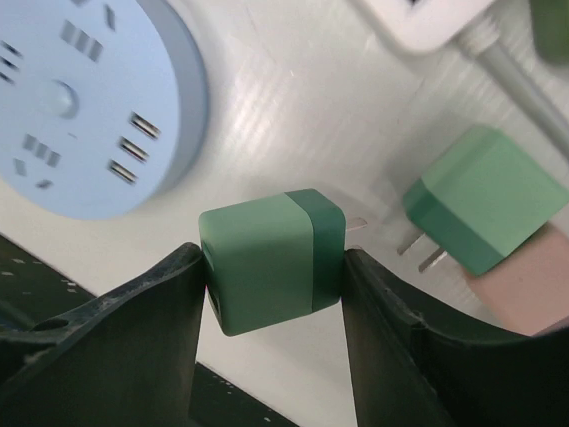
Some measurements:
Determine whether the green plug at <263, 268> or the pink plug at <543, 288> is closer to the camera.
the green plug
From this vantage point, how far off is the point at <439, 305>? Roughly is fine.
9 cm
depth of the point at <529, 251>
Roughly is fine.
15 cm
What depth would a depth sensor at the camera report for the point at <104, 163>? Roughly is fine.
17 cm
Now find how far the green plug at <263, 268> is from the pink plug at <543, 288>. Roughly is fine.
11 cm
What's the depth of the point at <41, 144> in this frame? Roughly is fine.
17 cm
